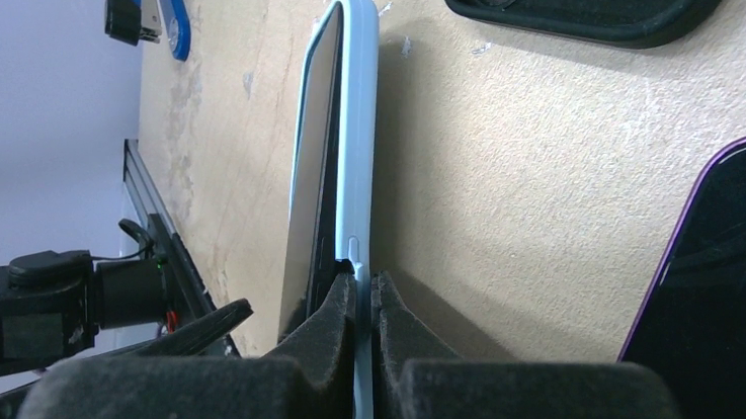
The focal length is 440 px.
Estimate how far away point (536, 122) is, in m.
0.12
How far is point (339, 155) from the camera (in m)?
0.14
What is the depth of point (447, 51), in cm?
14.7
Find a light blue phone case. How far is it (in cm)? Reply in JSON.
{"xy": [358, 79], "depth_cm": 13.8}
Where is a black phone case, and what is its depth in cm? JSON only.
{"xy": [633, 16], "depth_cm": 9.7}
